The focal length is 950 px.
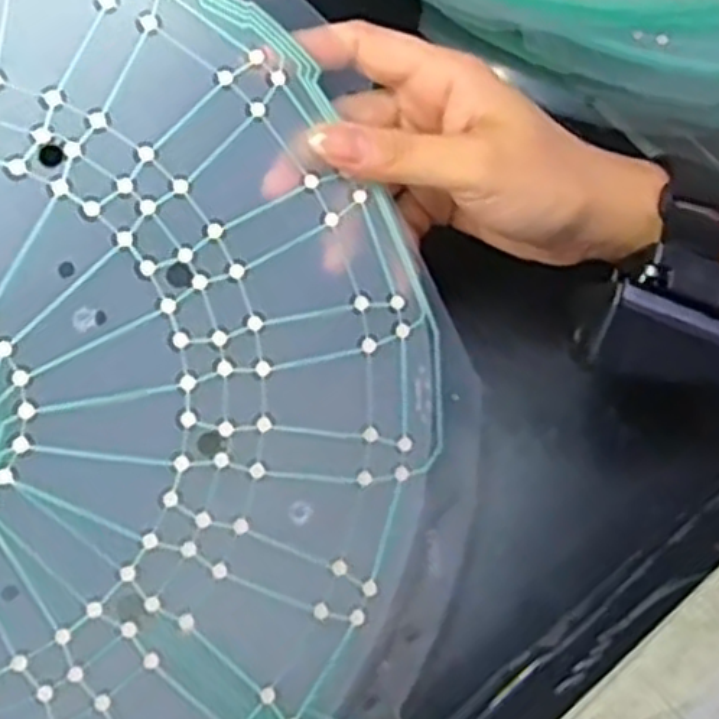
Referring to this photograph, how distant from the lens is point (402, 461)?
0.355 meters

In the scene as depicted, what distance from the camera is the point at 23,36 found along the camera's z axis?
31.6 cm

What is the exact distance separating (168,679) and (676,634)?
18.2 cm

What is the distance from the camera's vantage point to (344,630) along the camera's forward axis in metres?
0.356

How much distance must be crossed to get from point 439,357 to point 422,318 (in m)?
0.016

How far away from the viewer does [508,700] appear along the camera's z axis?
363 millimetres

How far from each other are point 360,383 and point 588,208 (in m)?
0.103

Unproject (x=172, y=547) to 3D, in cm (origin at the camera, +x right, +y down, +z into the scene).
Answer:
(-6.2, 6.2, 34.5)

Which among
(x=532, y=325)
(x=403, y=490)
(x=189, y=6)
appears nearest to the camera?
(x=189, y=6)

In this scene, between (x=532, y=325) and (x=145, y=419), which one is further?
(x=532, y=325)

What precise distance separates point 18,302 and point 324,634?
15.5 cm

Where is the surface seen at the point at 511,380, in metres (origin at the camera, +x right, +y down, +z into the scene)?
(0.063, 0.007, 0.395)

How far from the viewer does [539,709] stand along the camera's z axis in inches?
14.30

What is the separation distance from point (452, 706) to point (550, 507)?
0.080 m

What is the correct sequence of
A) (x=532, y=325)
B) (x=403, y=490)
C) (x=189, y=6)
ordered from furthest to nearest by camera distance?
(x=532, y=325)
(x=403, y=490)
(x=189, y=6)

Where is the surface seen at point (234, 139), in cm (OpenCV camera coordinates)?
(-4.4, -7.9, 33.4)

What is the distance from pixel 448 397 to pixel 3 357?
0.504 feet

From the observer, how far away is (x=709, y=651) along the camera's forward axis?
36.2 cm

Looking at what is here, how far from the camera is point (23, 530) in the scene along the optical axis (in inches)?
13.23

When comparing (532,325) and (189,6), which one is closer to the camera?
(189,6)

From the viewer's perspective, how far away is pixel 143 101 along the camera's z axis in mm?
327

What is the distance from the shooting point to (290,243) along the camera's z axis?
0.342 metres
